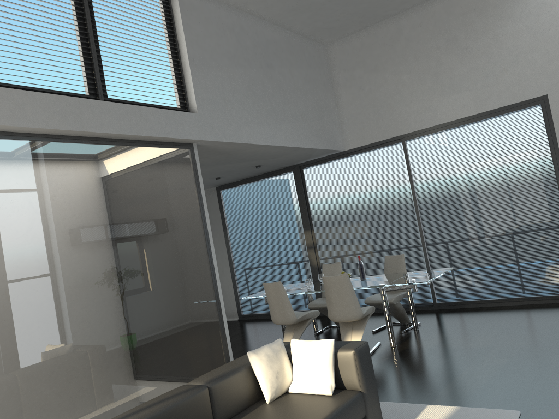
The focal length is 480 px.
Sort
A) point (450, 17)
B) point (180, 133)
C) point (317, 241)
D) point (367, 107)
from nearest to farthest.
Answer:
1. point (180, 133)
2. point (450, 17)
3. point (367, 107)
4. point (317, 241)

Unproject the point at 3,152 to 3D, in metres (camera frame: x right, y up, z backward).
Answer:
(-2.14, 0.44, -3.75)

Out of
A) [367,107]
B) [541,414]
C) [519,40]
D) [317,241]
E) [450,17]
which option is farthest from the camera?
[317,241]

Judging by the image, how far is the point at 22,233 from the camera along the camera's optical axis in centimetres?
375

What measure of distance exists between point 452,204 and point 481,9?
8.94 ft

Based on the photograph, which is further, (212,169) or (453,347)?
(212,169)

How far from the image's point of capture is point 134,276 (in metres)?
4.49

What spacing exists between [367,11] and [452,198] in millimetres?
2994

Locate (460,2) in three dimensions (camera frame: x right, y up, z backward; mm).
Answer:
(2548, 2917, -6816)

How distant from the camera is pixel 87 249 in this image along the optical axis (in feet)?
13.7

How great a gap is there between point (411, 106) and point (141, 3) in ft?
13.6

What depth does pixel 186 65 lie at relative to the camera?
539 cm

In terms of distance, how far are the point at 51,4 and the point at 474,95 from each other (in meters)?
5.38

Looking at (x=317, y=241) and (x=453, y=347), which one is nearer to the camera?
(x=453, y=347)

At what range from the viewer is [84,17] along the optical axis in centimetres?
450

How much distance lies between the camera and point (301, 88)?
284 inches

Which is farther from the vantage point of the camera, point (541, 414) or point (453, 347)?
point (453, 347)

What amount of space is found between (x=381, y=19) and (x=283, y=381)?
5953mm

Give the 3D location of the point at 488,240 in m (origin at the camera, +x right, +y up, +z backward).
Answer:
(2.93, -0.43, -6.80)

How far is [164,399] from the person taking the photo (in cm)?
294

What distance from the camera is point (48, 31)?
4.24 m

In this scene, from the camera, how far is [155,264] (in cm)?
472

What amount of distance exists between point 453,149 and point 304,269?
3.28 meters
